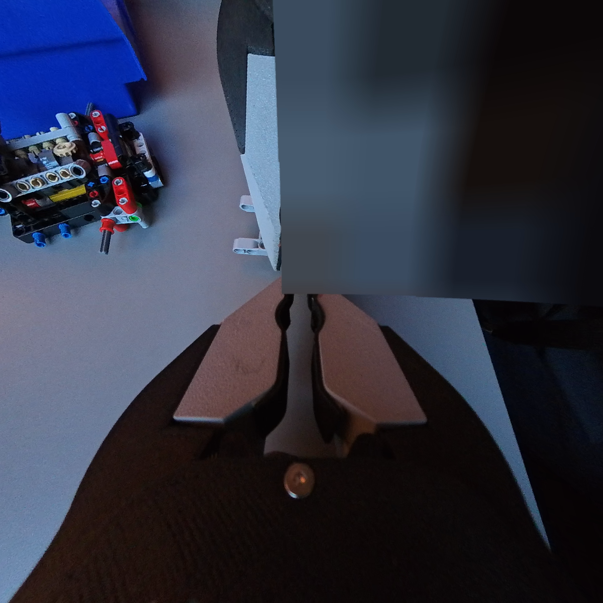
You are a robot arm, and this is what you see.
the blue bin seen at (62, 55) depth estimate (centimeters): 17
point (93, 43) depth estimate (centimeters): 17
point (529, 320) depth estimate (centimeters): 18
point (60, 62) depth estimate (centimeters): 17
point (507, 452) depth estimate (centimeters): 14
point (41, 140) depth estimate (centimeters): 16
